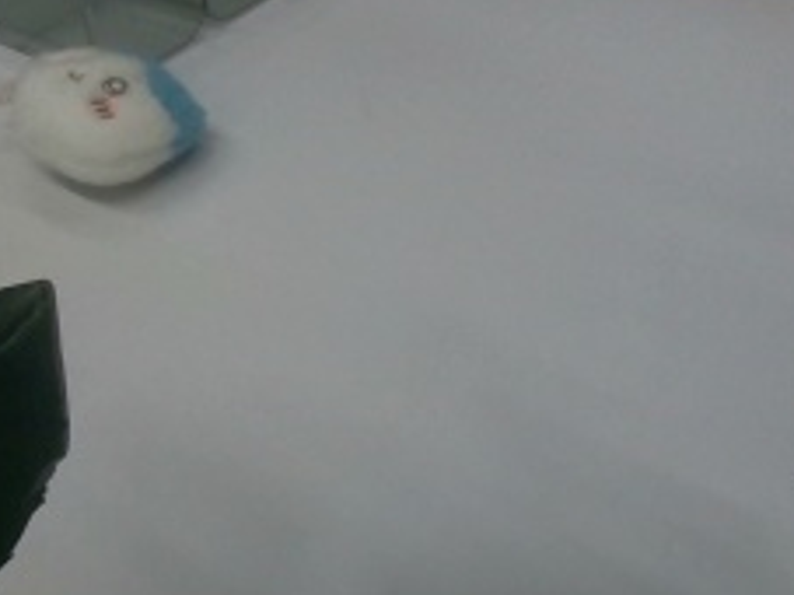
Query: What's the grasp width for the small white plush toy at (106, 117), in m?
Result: 0.05 meters.
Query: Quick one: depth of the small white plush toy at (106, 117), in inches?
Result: 9 inches.
